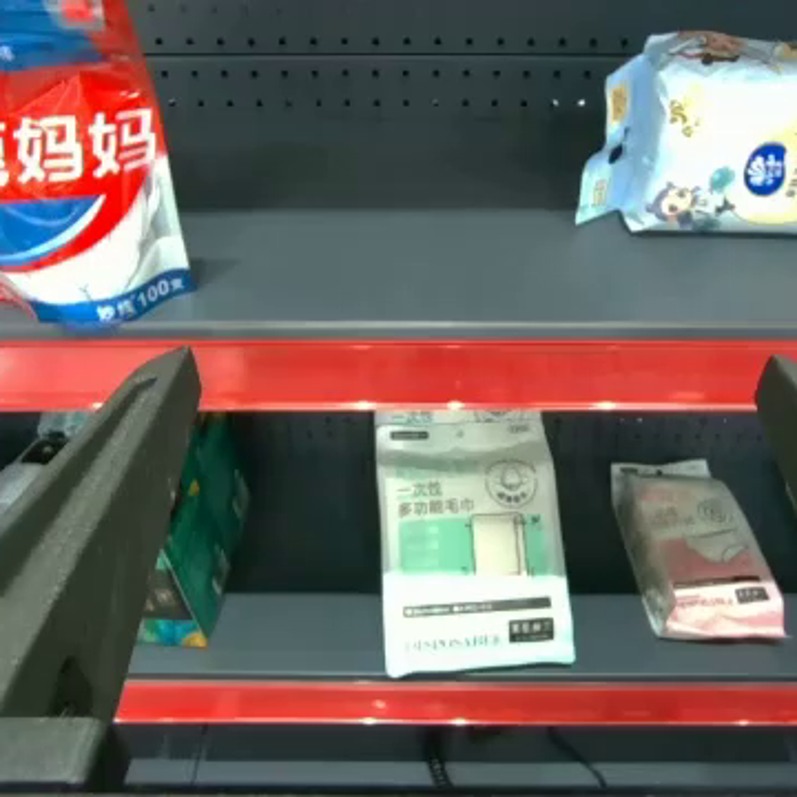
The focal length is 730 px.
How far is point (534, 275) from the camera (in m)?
0.43
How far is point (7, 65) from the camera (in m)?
0.33
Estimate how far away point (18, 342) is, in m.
0.40
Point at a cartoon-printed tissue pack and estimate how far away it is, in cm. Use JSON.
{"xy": [780, 136], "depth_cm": 41.8}
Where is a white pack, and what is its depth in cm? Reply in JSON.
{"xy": [470, 528], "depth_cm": 69.6}
